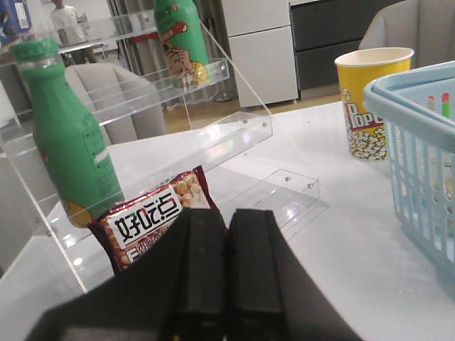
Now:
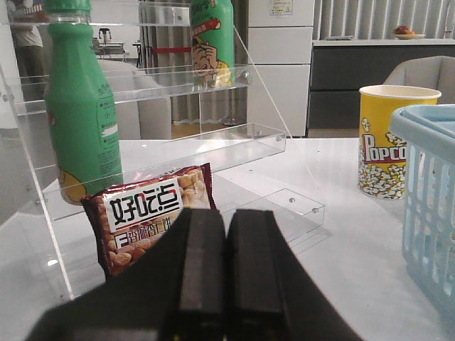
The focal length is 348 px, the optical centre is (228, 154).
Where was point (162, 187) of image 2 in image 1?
[160, 199]
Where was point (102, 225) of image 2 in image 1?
[112, 244]
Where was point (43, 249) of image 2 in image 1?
[63, 269]
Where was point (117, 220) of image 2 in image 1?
[125, 237]
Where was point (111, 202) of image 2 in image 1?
[116, 222]
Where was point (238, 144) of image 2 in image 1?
[227, 136]
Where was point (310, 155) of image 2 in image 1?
[300, 127]
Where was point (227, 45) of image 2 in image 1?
[198, 43]
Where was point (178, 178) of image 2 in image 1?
[174, 186]
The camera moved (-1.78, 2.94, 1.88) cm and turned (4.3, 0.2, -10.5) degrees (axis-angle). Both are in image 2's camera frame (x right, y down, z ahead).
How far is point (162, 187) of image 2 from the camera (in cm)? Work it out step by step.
Match in image 1: (160, 199)
Lens distortion: small
With the camera's turn undone = (160, 199) rotated by (-4.3, -0.2, 10.5) degrees = (148, 212)
Parallax in y = 212 − 187 = 25 px
Pixels from centre = 212 − 154 = 58 px
Depth = (focal length × move down − pixels from centre × move ahead) ÷ parallax = (348 × 2.94 − 58 × 1.88) ÷ 25 = (1023.12 − 109.04) ÷ 25 = 914.08 ÷ 25 = 36.6 cm
